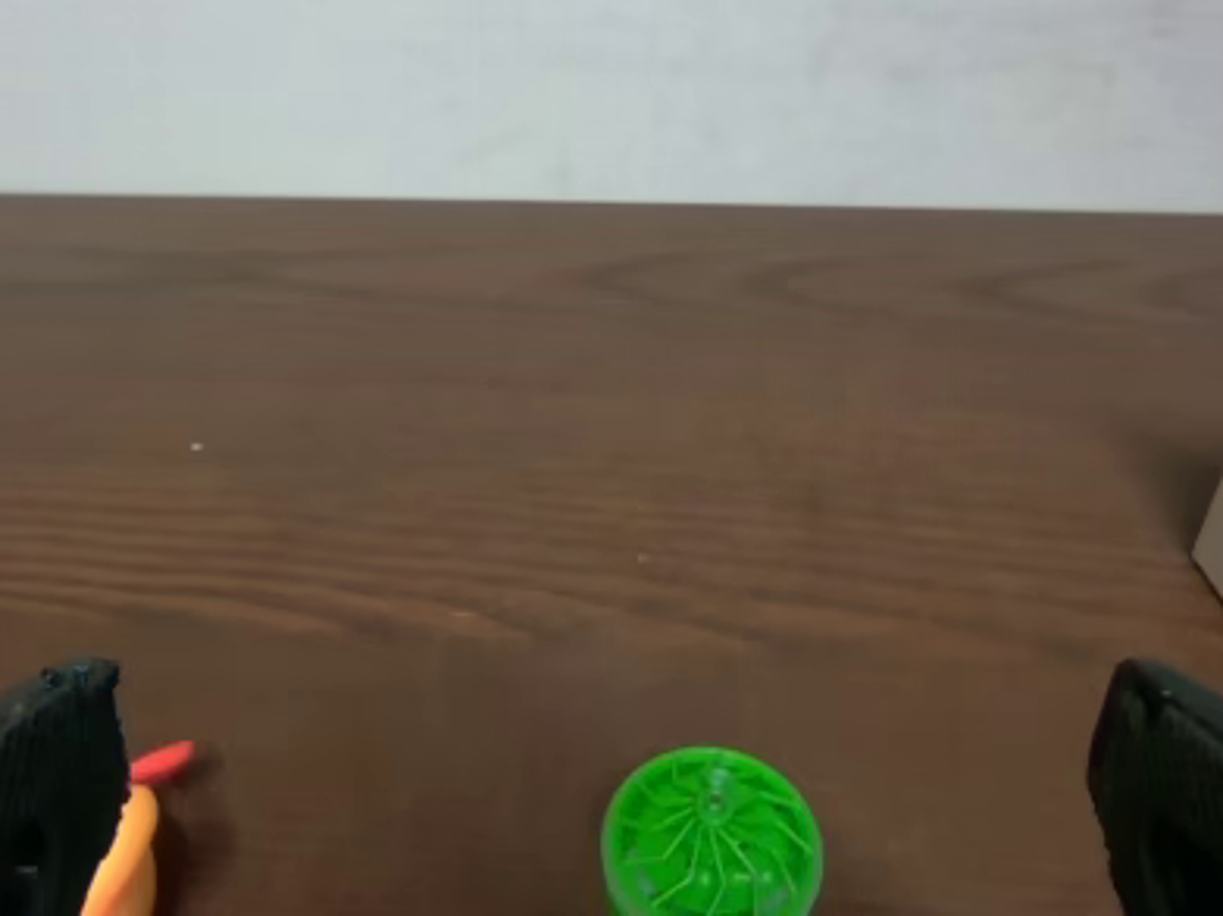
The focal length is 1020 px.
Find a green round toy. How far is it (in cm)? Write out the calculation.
Location: (708, 826)
Edges: (605, 831), (817, 831)
Apparent span = 817 - 605 = 212 px
Actual span ≈ 5.0 cm
Distance = focal length × actual span / apparent span = 1020 × 5.0 / 212 = 24.1 cm
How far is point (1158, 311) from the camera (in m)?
0.500
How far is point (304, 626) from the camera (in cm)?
32.6
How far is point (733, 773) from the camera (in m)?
0.252
